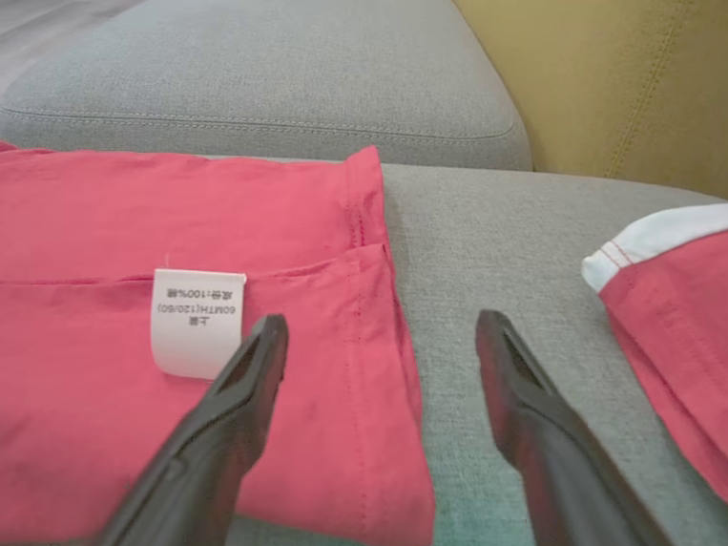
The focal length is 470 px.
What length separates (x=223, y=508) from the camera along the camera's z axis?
73 millimetres

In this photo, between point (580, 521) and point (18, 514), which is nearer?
point (580, 521)

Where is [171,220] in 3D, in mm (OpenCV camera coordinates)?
(-88, -24, 217)

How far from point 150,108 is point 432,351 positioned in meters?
0.391

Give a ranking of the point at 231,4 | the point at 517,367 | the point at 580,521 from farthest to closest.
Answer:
the point at 231,4
the point at 517,367
the point at 580,521

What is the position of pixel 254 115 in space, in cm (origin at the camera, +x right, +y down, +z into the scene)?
(-10.0, -14.4, 43.7)

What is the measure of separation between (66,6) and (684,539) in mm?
2805

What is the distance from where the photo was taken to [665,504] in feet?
0.422

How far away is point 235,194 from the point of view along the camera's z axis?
9.56 inches

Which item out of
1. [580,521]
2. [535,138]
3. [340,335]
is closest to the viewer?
[580,521]

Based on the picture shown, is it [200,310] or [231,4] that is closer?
[200,310]

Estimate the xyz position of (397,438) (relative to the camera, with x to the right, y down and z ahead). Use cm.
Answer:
(0.9, 4.3, 12.1)

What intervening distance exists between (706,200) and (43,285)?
395mm

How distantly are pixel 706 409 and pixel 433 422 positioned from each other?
84 mm

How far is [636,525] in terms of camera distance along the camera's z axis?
0.057 metres

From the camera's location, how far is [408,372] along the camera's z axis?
149 mm

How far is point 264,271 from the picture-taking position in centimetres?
18.5

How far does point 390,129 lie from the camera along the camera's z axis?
0.437m

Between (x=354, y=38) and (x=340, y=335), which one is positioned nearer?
(x=340, y=335)

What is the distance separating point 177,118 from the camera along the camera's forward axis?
433 millimetres

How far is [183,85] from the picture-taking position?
1.478ft

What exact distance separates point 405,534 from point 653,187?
1.060 feet

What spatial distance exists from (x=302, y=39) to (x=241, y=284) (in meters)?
0.473
